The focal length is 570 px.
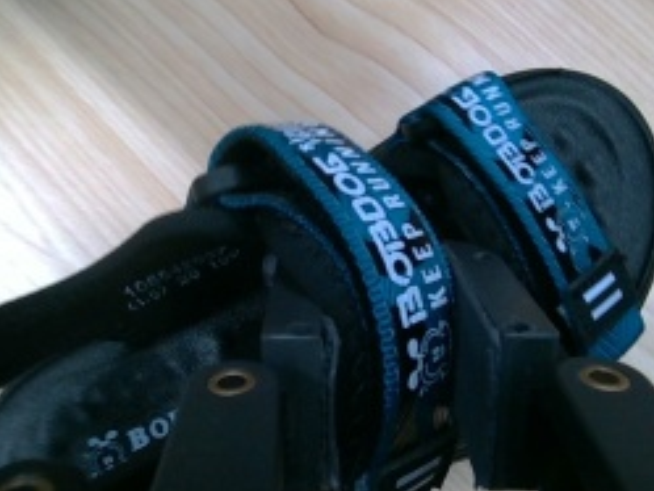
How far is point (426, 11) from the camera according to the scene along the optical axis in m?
0.185

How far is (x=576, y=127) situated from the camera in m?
0.125

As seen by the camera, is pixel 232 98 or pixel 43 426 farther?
pixel 232 98

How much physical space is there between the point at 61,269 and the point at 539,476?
0.145 m

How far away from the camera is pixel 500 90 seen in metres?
0.099

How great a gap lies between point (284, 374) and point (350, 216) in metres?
0.023

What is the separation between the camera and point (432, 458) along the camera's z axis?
89 mm

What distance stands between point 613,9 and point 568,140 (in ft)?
0.314

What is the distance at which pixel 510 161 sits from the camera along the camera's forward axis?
91 millimetres

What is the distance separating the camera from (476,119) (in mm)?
95

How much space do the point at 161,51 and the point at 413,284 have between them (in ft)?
0.448

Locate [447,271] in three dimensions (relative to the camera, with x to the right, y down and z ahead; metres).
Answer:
(0.018, 0.004, 0.083)

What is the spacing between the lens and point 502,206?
0.090 m

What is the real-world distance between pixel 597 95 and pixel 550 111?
1.4cm

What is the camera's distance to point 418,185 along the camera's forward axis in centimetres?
11.2

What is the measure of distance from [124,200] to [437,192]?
0.343 ft

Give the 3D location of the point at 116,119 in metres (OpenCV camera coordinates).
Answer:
(-0.064, -0.039, 0.176)

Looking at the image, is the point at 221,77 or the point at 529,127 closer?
the point at 529,127

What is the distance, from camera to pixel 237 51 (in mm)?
181

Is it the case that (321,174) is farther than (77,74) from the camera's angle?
No

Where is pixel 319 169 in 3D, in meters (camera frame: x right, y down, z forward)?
(-0.001, -0.011, 0.082)
